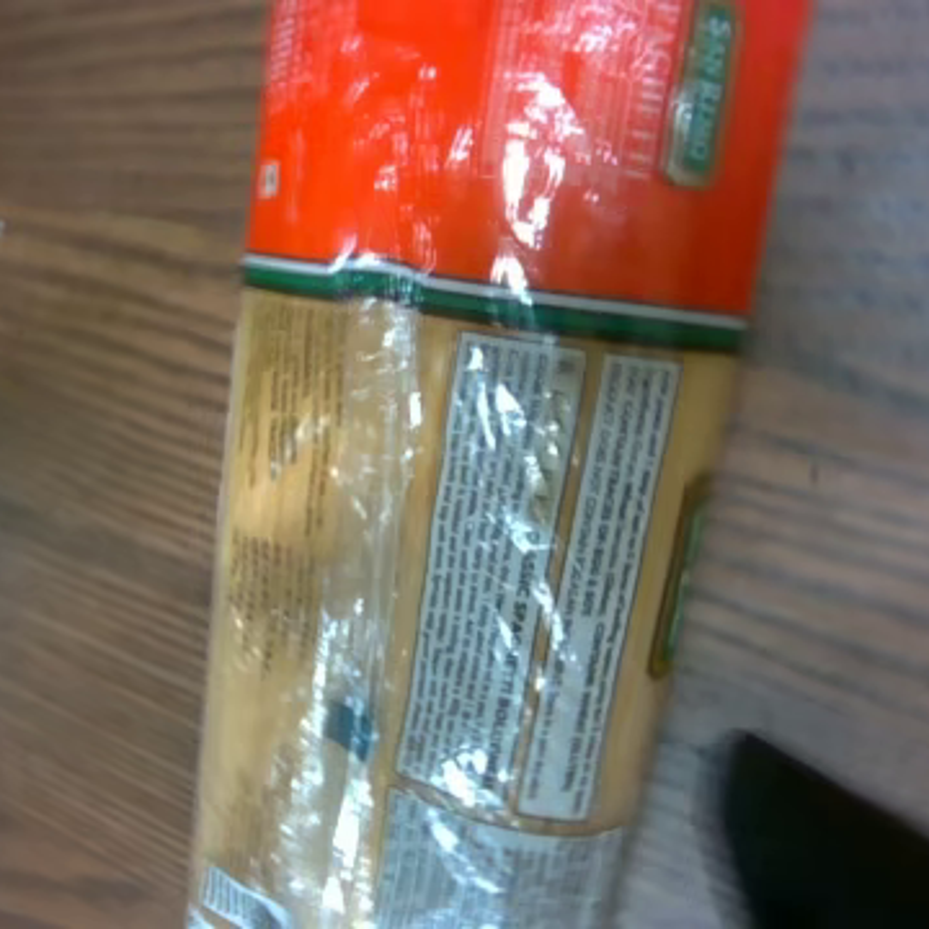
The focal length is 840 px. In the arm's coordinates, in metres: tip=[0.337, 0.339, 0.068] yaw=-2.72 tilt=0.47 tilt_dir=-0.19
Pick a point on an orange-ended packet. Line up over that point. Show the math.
Orange-ended packet: pixel (470, 517)
Where the gripper would land: (446, 643)
Error right in the image ≈ 0.004 m
Error up in the image ≈ 0.020 m
Image right, in the arm's axes = (cos(yaw), sin(yaw)) = (cos(-2.72), sin(-2.72)) = (-0.912, -0.409)
Image up, in the arm's axes = (-sin(yaw), cos(yaw)) = (0.409, -0.912)
Move = error right × image right + error up × image up = 0.004 × (-0.912, -0.409) + 0.020 × (0.409, -0.912) = (0.005, -0.020) m
New position = tip + move = (0.337, 0.339) + (0.005, -0.020) = (0.342, 0.319) m
Length of the move = √(0.005² + (-0.020)²) = 0.021 m
Lined up to begin with (within 0.02 m)? 0.021 ≥ 0.02, so no
